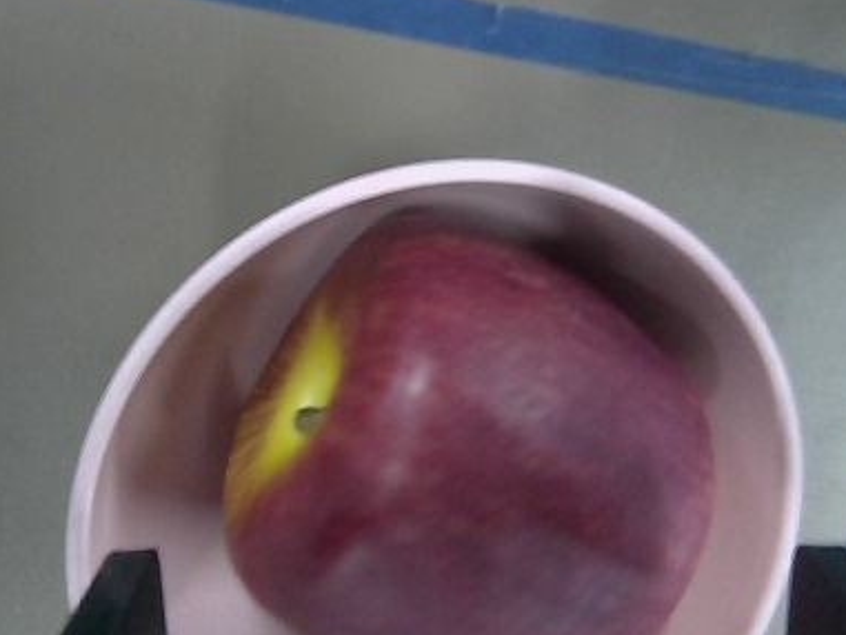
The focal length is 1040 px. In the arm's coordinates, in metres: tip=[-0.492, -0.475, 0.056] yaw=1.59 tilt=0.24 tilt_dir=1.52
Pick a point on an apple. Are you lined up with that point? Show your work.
Apple: at (465, 494)
Where the gripper would land: (471, 579)
Error right in the picture ≈ -0.001 m
Error up in the picture ≈ 0.015 m
Picture right, in the arm's axes = (cos(yaw), sin(yaw)) = (cos(1.59), sin(1.59)) = (-0.019, 1.000)
Picture up, in the arm's axes = (-sin(yaw), cos(yaw)) = (-1.000, -0.019)
Move = error right · picture right + error up · picture up = -0.001 · (-0.019, 1.000) + 0.015 · (-1.000, -0.019) = (-0.015, -0.001) m
Target = tip + move = (-0.492, -0.475) + (-0.015, -0.001) = (-0.507, -0.476) m
Distance to move = √((-0.015)² + (-0.001)²) = 0.015 m
Lined up (within 0.02 m)? 0.015 < 0.02, so yes
